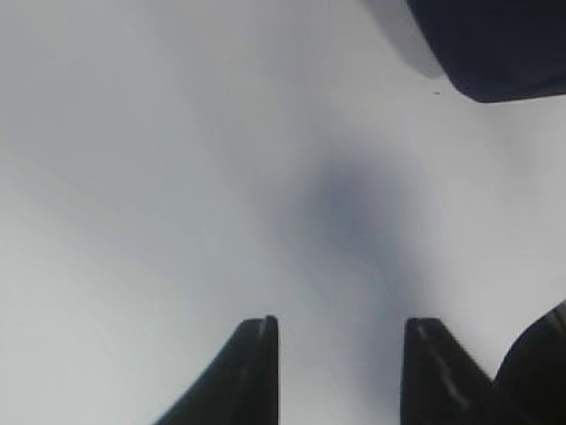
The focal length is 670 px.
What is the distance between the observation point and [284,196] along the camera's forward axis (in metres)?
0.306

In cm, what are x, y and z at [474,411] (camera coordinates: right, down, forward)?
(2.4, 2.5, 8.5)

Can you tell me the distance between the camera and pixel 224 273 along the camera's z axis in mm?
305

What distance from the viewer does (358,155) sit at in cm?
31.0

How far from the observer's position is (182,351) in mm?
306

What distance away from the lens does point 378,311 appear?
0.322m

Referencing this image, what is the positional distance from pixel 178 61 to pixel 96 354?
13.0 cm

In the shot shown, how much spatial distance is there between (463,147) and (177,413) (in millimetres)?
259

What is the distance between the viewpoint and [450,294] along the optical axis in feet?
1.076

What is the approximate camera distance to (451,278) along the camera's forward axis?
327 mm

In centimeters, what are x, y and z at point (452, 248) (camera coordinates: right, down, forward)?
(8.3, 1.8, 32.5)

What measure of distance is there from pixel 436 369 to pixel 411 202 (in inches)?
8.94

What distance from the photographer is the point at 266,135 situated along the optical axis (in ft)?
0.987

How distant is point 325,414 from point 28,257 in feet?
0.495

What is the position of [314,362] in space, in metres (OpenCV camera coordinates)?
(0.015, 0.070, 0.318)

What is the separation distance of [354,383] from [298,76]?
147mm

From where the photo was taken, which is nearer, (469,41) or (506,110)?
(469,41)

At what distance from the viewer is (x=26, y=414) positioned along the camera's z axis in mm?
296

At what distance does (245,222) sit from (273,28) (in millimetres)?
87

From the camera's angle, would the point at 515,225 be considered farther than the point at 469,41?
Yes
